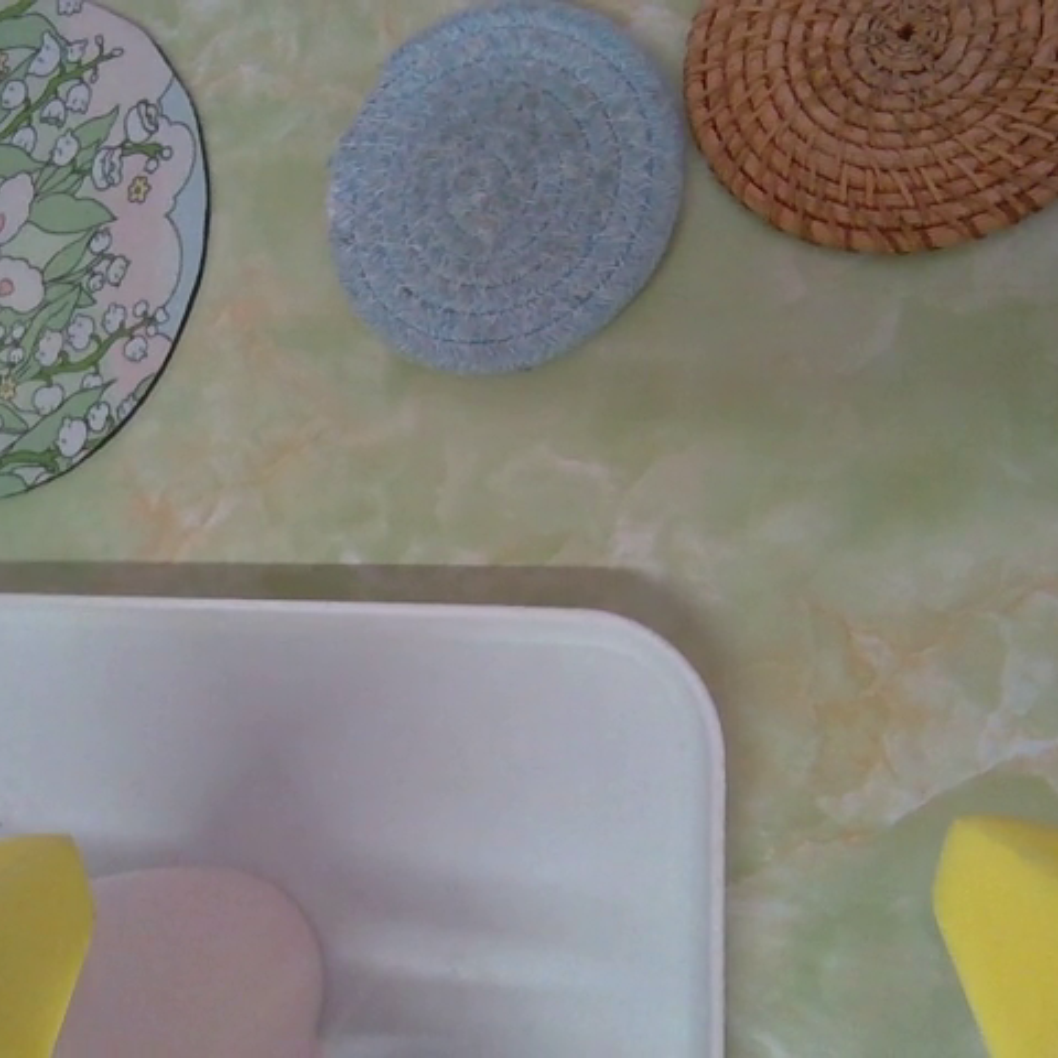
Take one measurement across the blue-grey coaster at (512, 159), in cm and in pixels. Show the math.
Real span: about 10.3 cm
Opposite edges: (368, 321), (637, 52)
Apparent span = sqrt((637 - 368)^2 + (321 - 52)^2) = 380 px
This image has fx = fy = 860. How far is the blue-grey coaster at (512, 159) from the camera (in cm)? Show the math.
Depth = focal length * real span / apparent span = 860 * 10.3 / 380 = 23.3 cm
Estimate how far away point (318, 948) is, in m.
0.236
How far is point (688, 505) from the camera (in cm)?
22.1
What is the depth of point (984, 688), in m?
0.196
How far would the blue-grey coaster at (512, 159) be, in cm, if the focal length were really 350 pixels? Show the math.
Depth = focal length * real span / apparent span = 350 * 10.3 / 380 = 9.5 cm
